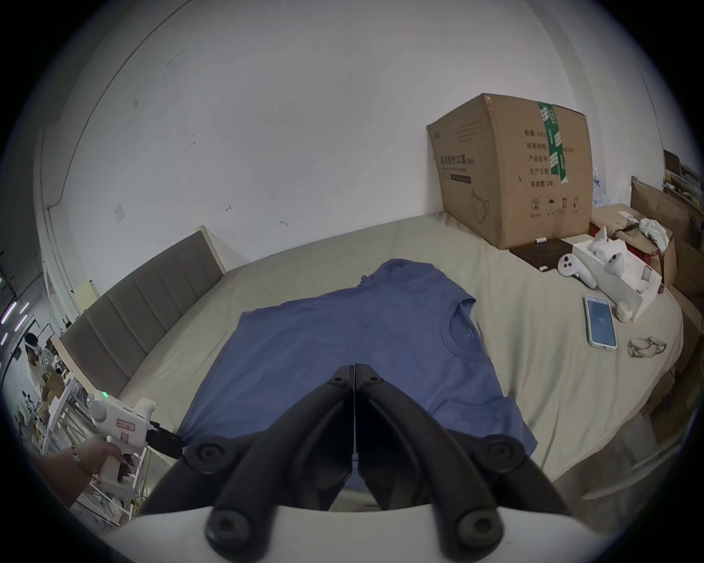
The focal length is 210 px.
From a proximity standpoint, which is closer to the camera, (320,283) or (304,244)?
(320,283)

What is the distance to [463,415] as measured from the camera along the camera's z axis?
0.22 meters

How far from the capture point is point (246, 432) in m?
0.27

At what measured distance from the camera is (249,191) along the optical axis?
1086 mm

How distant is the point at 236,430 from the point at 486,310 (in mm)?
547

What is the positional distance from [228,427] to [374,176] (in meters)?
1.18

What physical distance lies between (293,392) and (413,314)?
0.29 m

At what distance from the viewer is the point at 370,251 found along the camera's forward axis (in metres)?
0.83

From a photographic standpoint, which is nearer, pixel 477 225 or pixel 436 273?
pixel 436 273

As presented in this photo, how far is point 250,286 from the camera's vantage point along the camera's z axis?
887mm

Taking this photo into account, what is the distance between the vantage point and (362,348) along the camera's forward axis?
39.6cm

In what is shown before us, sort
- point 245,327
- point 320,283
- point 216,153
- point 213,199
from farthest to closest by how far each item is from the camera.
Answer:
point 213,199 > point 216,153 > point 320,283 > point 245,327

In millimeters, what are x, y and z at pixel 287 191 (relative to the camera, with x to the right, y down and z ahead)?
(-370, -516, 1088)

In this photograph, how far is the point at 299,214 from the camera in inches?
45.50

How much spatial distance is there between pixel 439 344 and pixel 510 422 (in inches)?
7.50

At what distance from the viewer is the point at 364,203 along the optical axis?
3.641ft

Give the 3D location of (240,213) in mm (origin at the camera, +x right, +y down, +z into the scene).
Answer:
(-702, -432, 1153)

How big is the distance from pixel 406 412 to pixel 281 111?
1.32 m

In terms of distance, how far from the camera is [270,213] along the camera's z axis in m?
1.16

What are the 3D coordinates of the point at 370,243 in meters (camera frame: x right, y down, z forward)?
(0.084, -0.169, 0.907)

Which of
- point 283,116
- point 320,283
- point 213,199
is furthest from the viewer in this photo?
point 213,199

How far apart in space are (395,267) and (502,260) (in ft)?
1.10

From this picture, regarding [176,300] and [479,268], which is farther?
[176,300]
